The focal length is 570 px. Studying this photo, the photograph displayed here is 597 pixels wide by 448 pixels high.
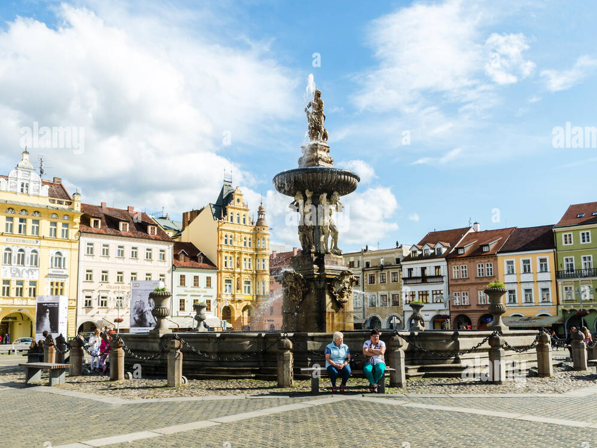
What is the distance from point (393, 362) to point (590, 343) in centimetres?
1545

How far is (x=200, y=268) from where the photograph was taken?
2428 inches

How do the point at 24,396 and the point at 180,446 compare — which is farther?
the point at 24,396

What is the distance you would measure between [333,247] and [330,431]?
12.1 metres

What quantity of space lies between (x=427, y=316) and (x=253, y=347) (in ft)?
159

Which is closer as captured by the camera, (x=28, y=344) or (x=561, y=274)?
(x=28, y=344)

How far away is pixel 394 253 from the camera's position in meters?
65.6

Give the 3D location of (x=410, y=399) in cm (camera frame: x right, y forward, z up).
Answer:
(224, 1114, -352)

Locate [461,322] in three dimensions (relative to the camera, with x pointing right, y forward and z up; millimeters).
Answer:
(16968, 58136, -10229)

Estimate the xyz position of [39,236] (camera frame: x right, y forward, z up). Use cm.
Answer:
(-2321, 5146, -115)

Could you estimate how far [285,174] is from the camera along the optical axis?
65.5ft

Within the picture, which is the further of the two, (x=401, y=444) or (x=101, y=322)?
(x=101, y=322)

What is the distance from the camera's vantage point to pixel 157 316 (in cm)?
1786

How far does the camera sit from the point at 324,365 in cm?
1499

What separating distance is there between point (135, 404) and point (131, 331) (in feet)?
103

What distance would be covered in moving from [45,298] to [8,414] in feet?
89.4

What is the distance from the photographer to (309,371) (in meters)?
14.4

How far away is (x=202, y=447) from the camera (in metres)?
7.09

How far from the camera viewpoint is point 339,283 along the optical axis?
1894 centimetres

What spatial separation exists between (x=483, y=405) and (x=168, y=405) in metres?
6.01

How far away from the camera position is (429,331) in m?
15.4

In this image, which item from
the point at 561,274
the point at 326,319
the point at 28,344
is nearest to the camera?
the point at 326,319

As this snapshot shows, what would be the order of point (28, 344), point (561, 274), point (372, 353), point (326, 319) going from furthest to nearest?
point (561, 274)
point (28, 344)
point (326, 319)
point (372, 353)
